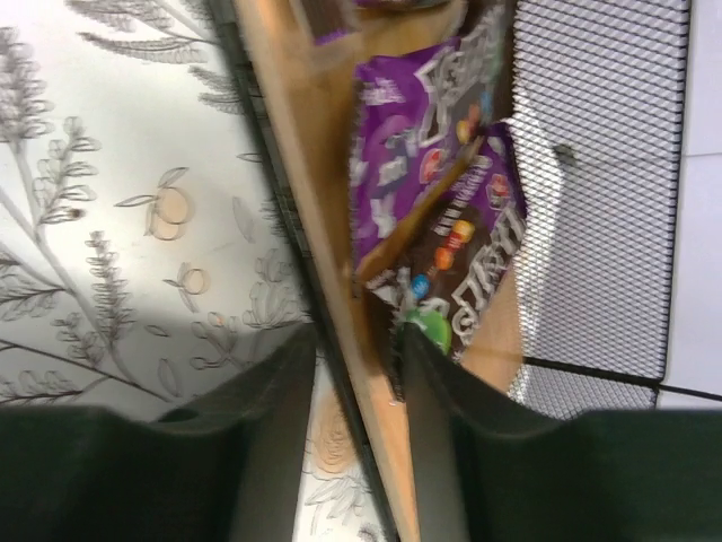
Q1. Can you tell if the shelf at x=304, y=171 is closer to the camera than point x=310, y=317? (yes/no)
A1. yes

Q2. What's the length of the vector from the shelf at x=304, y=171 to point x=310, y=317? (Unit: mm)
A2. 53 mm

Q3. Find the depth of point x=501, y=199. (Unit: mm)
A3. 185 mm

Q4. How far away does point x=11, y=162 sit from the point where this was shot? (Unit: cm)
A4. 8.4 cm

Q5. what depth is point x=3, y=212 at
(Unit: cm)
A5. 8.4 cm

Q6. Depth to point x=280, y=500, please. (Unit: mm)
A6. 88 mm

